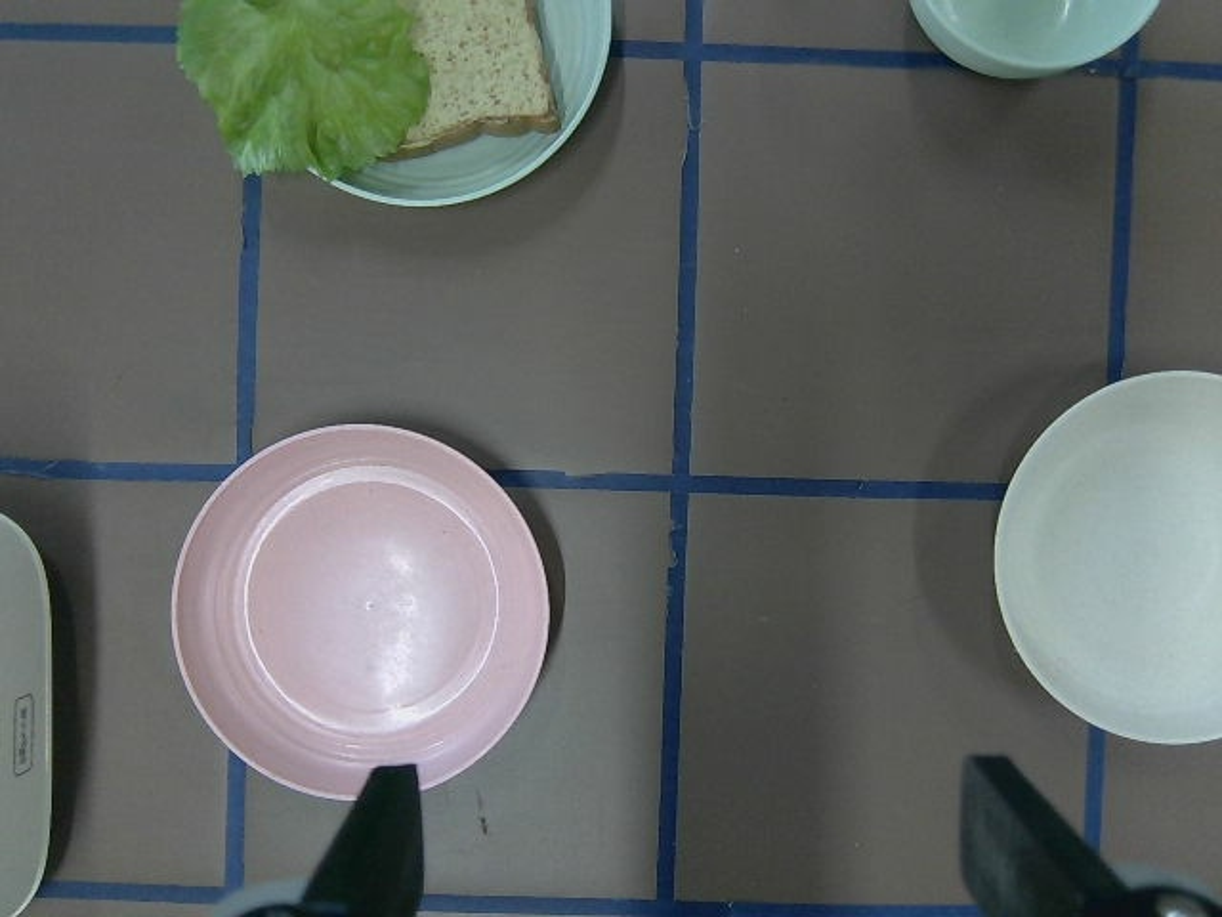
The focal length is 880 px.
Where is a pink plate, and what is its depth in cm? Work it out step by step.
Pixel: (361, 608)
Edges: (172, 612), (548, 612)
Apparent span = 548 - 172 = 376 px
Actual span ≈ 20.4 cm
Distance = focal length · actual span / apparent span = 880 · 20.4 / 376 = 47.7 cm
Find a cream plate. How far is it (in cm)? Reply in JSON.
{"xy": [1127, 554], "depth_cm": 49.3}
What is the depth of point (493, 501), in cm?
48.3
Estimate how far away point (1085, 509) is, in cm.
49.1
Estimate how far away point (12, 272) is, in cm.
48.7
